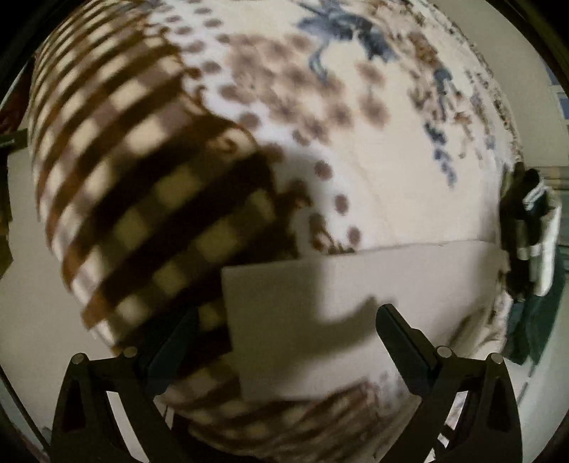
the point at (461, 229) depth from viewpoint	15 centimeters
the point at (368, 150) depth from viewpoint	10 centimeters
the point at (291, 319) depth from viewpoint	9 centimeters
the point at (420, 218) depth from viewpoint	12 centimeters
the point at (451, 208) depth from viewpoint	14 centimeters
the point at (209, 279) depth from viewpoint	8 centimeters
